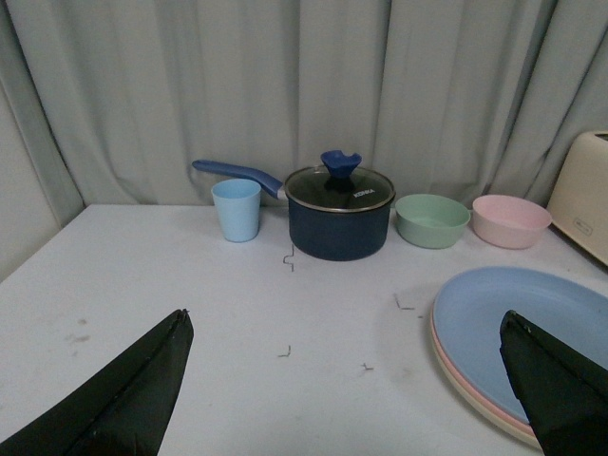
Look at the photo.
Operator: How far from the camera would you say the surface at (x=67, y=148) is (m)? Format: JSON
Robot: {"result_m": 0.635}
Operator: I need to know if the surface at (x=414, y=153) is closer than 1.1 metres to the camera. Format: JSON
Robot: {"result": true}
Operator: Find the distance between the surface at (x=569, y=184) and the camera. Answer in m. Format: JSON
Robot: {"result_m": 0.608}
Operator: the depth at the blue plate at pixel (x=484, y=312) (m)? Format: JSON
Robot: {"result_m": 0.451}
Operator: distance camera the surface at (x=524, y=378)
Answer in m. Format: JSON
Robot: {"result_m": 0.090}
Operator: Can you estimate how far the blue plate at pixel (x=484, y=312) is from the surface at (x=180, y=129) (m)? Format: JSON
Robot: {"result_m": 0.519}
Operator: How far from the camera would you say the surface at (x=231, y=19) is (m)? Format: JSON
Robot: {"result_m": 0.520}
